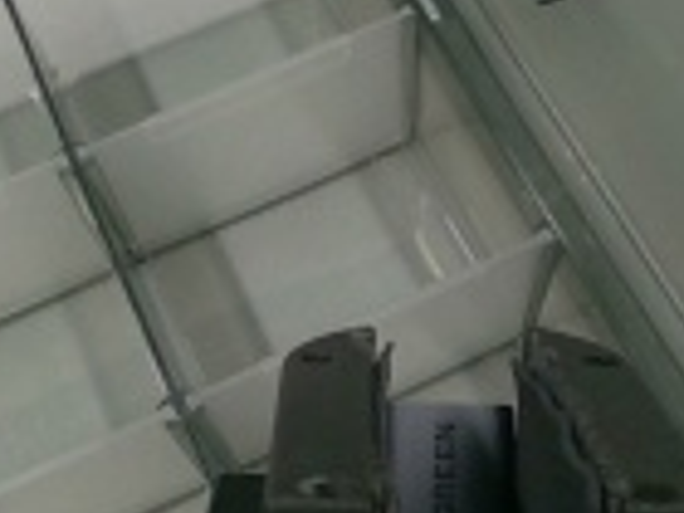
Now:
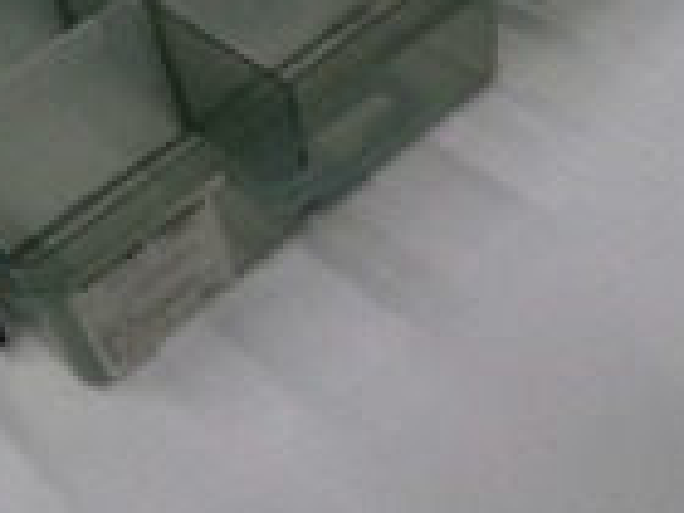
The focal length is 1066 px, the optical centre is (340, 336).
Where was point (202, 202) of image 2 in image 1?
out of view
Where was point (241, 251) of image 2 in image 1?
out of view
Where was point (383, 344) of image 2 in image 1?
out of view
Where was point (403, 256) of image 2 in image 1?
out of view
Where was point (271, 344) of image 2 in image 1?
out of view
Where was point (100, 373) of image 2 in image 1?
out of view
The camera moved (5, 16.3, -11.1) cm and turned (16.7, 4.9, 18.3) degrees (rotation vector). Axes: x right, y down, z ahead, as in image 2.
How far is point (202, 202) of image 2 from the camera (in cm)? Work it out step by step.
In image 1: out of view, so can't triangulate
Depth by eye ~ 20.9 cm
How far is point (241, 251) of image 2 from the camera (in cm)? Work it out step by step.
In image 1: out of view, so can't triangulate
Depth by eye ~ 22.8 cm
